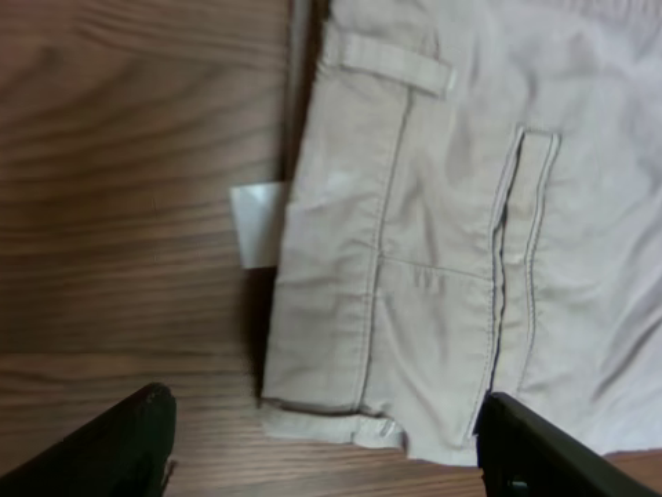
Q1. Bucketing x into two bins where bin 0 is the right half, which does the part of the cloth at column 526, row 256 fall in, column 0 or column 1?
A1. column 0

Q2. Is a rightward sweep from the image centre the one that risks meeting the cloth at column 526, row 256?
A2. yes

